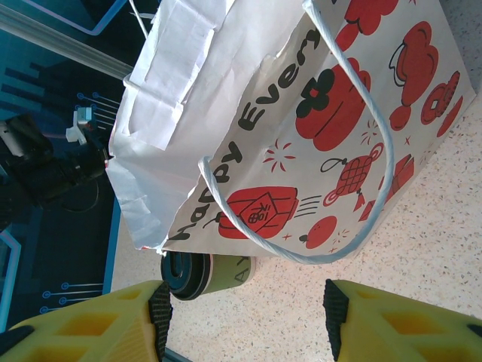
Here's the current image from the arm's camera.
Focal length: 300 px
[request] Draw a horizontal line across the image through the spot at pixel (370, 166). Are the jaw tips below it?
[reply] Yes
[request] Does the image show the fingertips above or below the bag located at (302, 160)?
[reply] Below
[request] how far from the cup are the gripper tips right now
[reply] 28.0 centimetres
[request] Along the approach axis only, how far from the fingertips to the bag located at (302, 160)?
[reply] 11.1 centimetres
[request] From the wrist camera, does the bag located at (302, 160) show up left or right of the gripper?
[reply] Right
